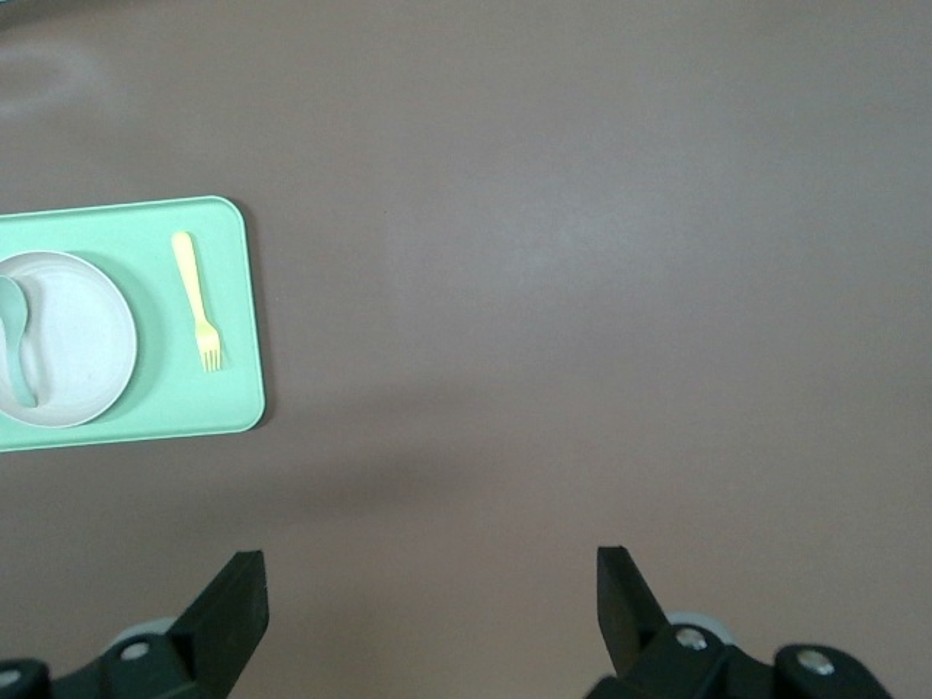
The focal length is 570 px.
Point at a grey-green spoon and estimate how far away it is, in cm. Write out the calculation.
Pixel: (15, 312)
Edge pixels: (11, 280), (21, 405)
Size in pixels = √((21 - 11)² + (405 - 280)²) = 125 px
Physical size ≈ 14.1 cm
Distance = focal length · physical size / size in pixels = 570 · 14.1 / 125 = 64.3 cm
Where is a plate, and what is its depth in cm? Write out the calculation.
Pixel: (79, 342)
Edge pixels: (68, 255), (68, 427)
Size in pixels = 427 - 255 = 172 px
Physical size ≈ 19.5 cm
Distance = focal length · physical size / size in pixels = 570 · 19.5 / 172 = 64.6 cm
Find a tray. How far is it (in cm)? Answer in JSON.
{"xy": [169, 399], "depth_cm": 64.3}
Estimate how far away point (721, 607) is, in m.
0.652
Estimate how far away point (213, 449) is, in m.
0.649
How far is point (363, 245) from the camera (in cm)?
62.7
